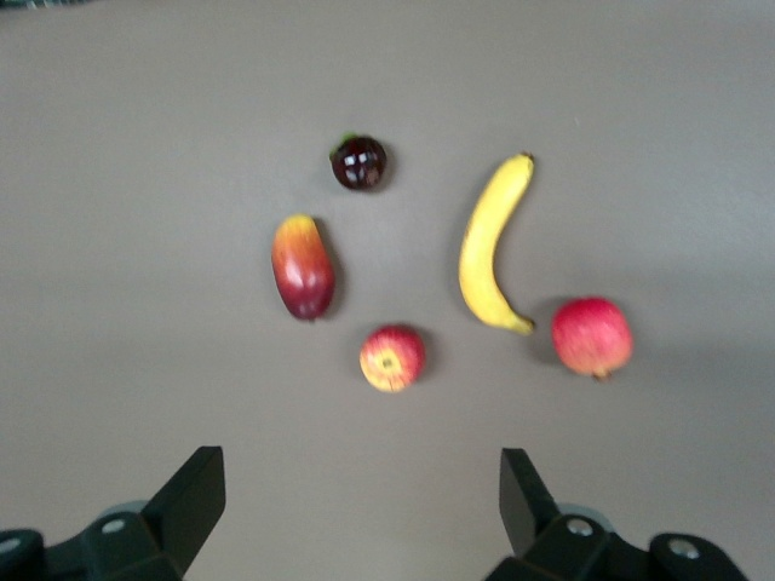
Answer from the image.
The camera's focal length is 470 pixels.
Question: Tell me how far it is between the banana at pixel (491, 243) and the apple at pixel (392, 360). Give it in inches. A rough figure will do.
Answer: approx 6 in

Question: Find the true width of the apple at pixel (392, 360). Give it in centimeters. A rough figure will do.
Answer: Just about 7 cm.

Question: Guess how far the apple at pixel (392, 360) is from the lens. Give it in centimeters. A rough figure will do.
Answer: Around 50 cm.

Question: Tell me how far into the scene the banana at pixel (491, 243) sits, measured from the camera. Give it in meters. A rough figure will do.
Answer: Maybe 0.50 m.

